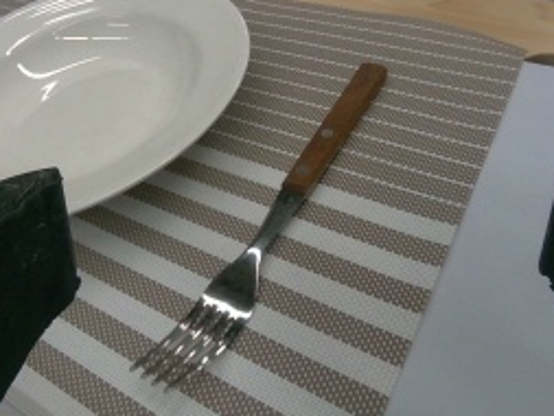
Range to pixel <209, 99> in cm? Answer in JSON. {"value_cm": 23.9}
What's the distance to pixel <526, 248> from the camera position in cm? Answer in JSON. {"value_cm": 20.1}
Pixel <292, 298> is how far from the camera in cm? Answer in JSON. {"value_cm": 20.2}
Let me check the distance from pixel <342, 158> to pixel <292, 298>. (in cm) Answer in JSON. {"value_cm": 8.2}
What distance separates pixel <250, 206> from the camera in cm? Answer in JSON. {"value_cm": 23.5}
Distance, pixel <209, 99> to pixel <250, 206> in cm? Answer in JSON. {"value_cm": 5.9}
